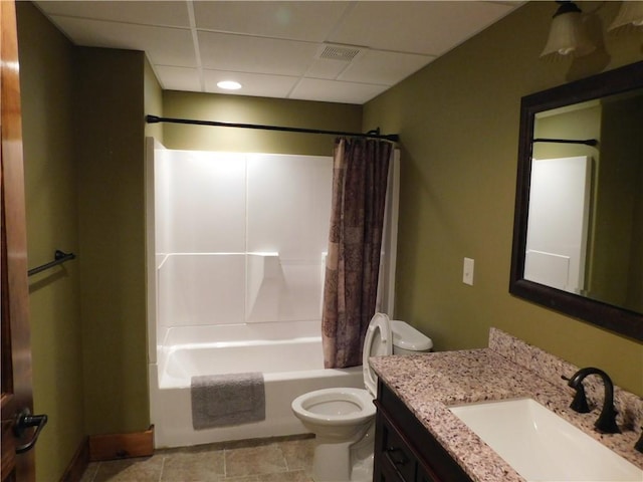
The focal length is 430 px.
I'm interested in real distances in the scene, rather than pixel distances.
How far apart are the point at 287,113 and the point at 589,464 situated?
291cm

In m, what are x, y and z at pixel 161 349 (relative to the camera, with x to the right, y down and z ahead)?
(-1.05, 0.72, 2.86)

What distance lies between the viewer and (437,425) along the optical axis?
124cm

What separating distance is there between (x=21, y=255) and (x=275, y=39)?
1.56 metres

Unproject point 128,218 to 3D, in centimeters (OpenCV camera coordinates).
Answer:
(-107, -12, 240)

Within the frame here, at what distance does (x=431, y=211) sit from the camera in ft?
8.04

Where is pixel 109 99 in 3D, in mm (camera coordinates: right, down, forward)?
(-1139, -756, 2326)

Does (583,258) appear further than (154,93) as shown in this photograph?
No

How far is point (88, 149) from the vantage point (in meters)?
2.32

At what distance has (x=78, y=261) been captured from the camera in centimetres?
235

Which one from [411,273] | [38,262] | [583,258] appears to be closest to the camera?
[583,258]

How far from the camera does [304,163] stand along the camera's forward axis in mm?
3342

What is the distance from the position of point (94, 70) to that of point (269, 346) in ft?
7.14

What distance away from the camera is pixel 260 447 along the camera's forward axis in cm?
266

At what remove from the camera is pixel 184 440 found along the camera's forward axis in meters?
2.63

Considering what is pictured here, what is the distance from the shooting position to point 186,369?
315 cm

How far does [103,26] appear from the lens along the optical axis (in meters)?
2.01

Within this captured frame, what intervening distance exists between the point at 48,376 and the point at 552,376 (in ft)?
6.86

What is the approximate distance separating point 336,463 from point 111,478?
1.21m

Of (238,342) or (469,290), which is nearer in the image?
(469,290)

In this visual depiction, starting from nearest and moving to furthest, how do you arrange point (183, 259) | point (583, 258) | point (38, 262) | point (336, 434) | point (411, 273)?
1. point (583, 258)
2. point (38, 262)
3. point (336, 434)
4. point (411, 273)
5. point (183, 259)

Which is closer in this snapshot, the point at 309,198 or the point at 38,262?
the point at 38,262

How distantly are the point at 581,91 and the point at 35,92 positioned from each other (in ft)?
6.83
